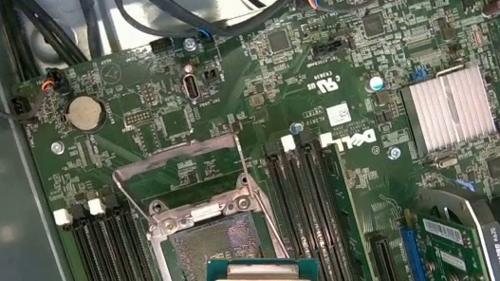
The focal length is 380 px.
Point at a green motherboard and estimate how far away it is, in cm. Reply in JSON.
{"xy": [314, 113], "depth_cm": 23.1}
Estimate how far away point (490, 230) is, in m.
0.165
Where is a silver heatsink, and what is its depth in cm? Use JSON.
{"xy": [447, 106], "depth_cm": 22.2}
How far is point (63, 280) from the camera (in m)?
0.224
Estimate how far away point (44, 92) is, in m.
0.217
